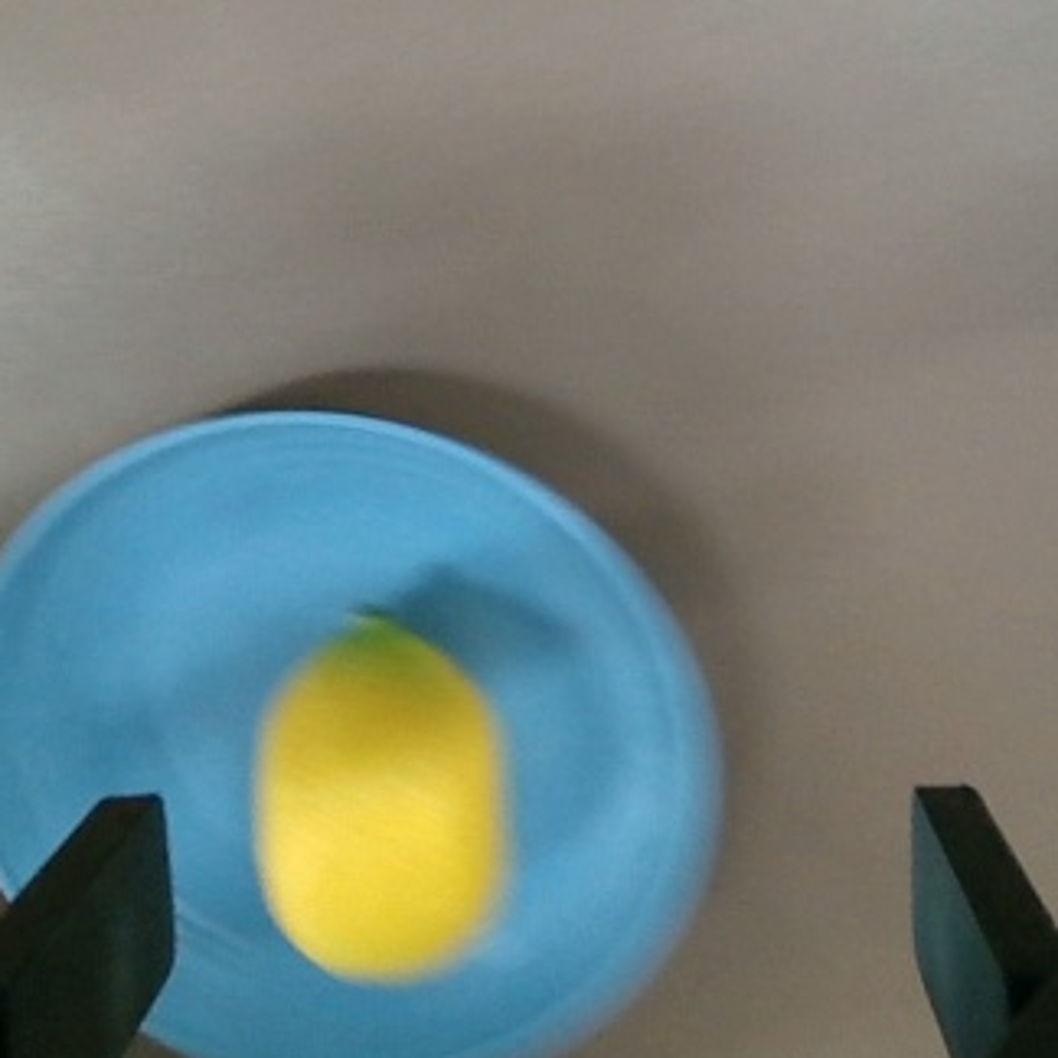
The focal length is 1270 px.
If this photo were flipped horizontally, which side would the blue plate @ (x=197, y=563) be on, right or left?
right

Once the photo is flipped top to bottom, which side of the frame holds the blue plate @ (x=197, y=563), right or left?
left

